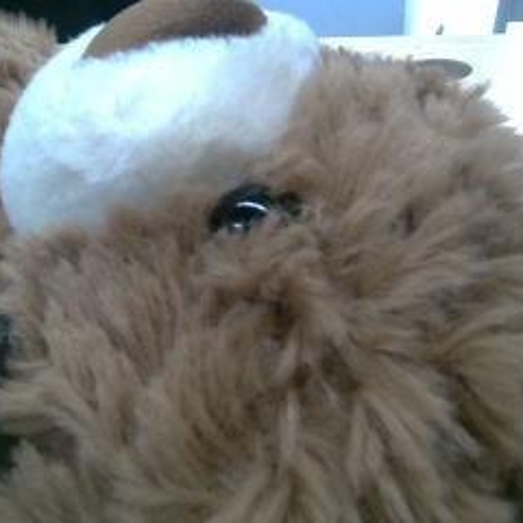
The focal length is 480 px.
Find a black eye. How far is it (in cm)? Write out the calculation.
Pixel: (251, 201)
Edges: (209, 222), (285, 194)
Size in the image = √((285 − 209)² + (222 − 194)²) = 81 px
Real size ≈ 1.2 cm
Depth = focal length × real size / size in the image = 480 × 1.2 / 81 = 7.1 cm
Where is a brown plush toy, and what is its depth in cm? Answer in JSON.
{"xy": [321, 301], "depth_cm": 6.4}
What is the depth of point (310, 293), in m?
0.064
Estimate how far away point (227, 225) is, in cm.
7.2
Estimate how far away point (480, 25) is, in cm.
157.9
